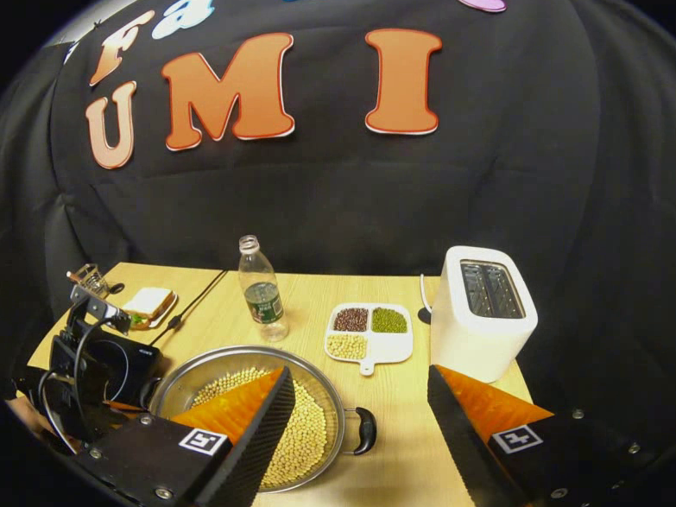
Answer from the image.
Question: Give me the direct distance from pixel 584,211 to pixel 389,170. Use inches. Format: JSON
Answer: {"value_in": 20.9}

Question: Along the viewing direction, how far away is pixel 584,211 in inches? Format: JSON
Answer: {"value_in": 20.6}

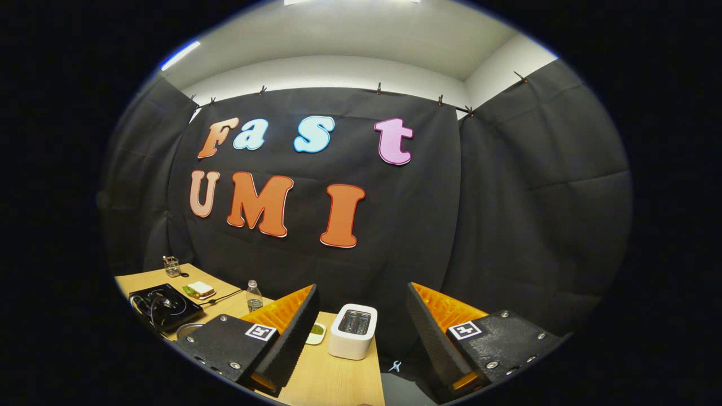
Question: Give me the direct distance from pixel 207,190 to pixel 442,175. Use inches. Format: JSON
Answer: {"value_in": 46.2}

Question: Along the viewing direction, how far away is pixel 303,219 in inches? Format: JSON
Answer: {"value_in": 29.4}

